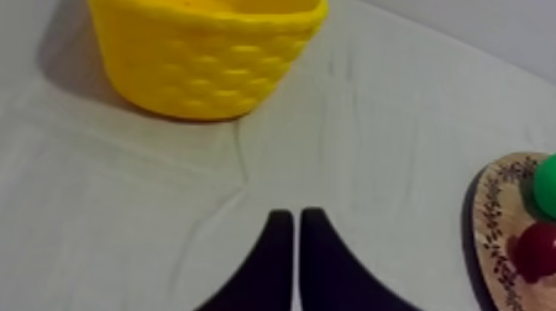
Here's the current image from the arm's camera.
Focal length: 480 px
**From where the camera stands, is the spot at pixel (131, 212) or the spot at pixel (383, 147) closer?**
the spot at pixel (131, 212)

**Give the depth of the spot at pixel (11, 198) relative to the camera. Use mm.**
approximately 305 mm

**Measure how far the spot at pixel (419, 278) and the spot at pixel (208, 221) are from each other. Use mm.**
approximately 170 mm

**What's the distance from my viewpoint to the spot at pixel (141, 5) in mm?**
approximately 299 mm

